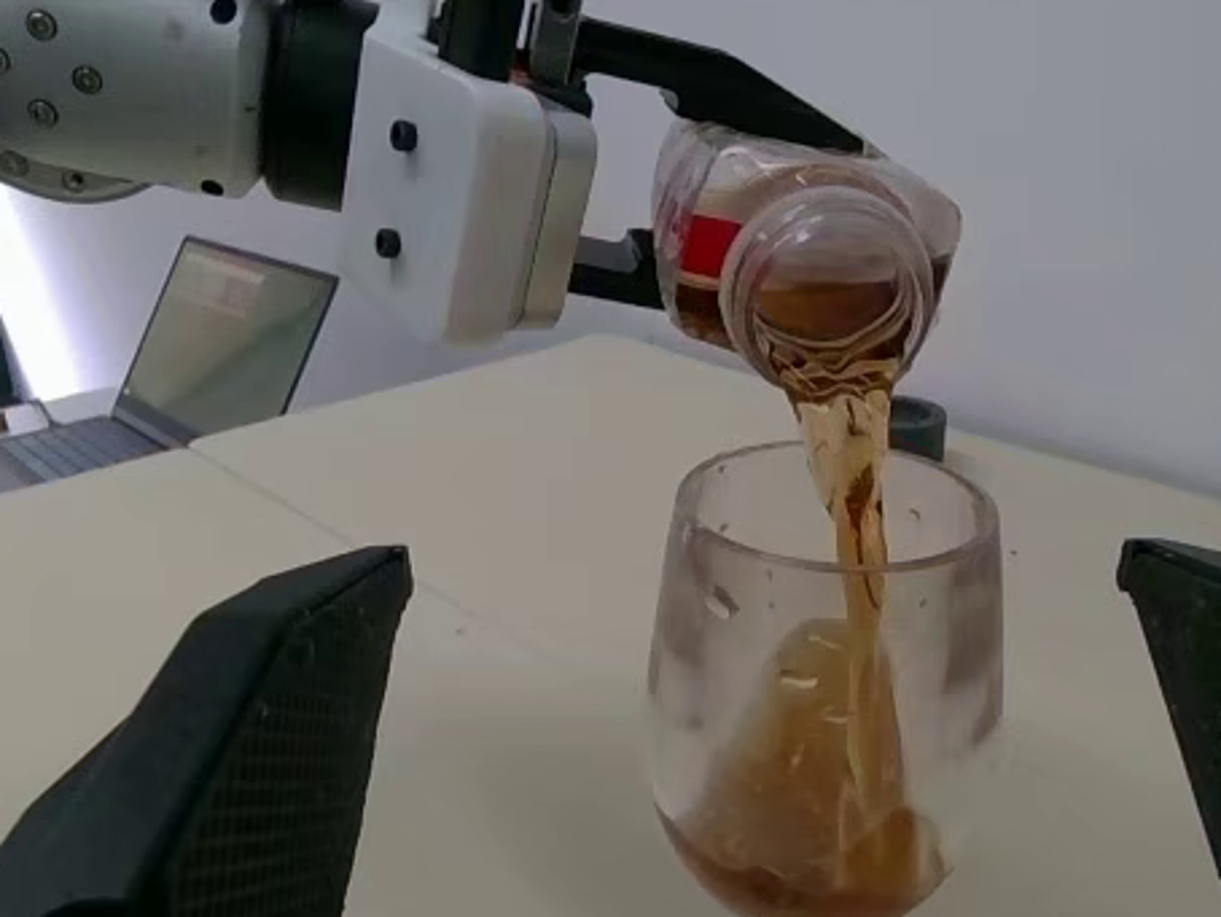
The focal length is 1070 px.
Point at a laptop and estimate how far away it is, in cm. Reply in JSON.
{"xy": [235, 324], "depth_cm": 99.1}
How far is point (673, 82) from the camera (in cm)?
23.3
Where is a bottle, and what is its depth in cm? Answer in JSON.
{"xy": [802, 256], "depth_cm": 19.3}
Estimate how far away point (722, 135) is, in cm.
22.3
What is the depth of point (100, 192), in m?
0.23
